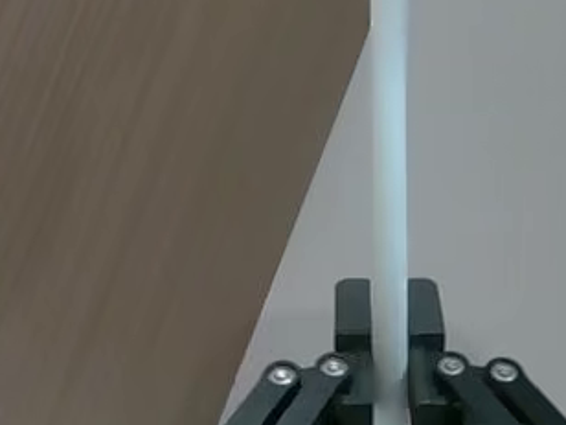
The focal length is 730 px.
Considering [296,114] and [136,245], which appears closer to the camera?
[136,245]

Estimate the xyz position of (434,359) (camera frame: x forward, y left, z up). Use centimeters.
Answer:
(15.6, -3.3, -3.1)

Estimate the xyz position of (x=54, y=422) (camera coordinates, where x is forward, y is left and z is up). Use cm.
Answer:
(54.0, 15.9, -14.6)

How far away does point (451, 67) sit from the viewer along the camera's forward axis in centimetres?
61.8

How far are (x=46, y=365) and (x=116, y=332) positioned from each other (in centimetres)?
6.6

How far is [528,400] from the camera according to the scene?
0.465 ft

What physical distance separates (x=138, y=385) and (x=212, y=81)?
26.5 cm

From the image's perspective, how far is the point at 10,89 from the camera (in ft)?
1.244

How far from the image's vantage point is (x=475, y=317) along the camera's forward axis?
0.605 meters

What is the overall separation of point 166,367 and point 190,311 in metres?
0.053

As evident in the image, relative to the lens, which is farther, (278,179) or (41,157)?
(278,179)

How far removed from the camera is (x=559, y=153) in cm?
55.7

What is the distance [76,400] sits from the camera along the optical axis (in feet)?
1.814

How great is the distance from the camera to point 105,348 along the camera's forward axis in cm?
55.7

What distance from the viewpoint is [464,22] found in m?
0.609

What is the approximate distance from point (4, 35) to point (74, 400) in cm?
29.0

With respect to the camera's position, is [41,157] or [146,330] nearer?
[41,157]

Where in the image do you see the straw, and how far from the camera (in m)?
[388,34], 0.143 m
